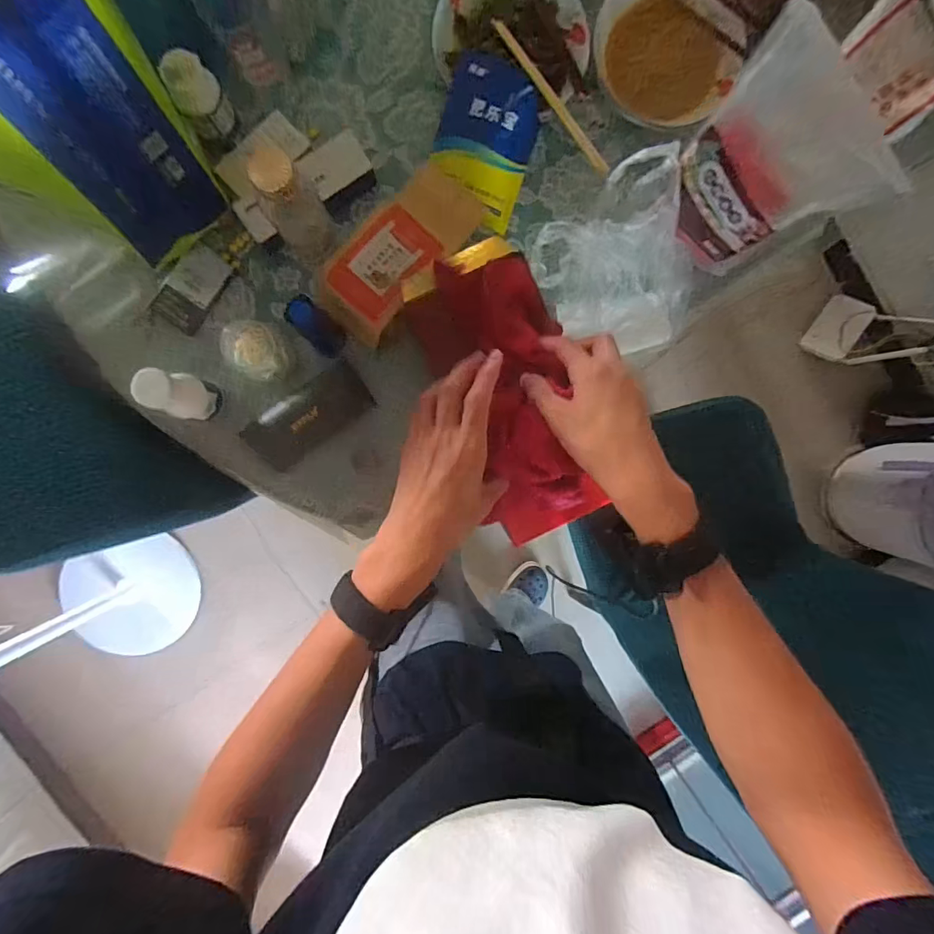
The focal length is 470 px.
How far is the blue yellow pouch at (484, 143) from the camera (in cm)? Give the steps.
Opposite edges: (530, 81), (486, 227)
Physical span ≈ 17.7 cm
Span in pixels = sqrt((530 - 486)^2 + (227 - 81)^2) = 152 px
Depth = focal length * physical span / span in pixels = 470 * 17.7 / 152 = 54.7 cm
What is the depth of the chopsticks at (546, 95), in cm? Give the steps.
Opposite edges: (495, 19), (607, 175)
Physical span ≈ 22.5 cm
Span in pixels = sqrt((607 - 495)^2 + (175 - 19)^2) = 192 px
Depth = focal length * physical span / span in pixels = 470 * 22.5 / 192 = 55.1 cm
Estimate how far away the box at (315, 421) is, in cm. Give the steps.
Opposite edges: (257, 456), (362, 378)
Physical span ≈ 15.8 cm
Span in pixels = sqrt((362 - 257)^2 + (456 - 378)^2) = 131 px
Depth = focal length * physical span / span in pixels = 470 * 15.8 / 131 = 56.7 cm
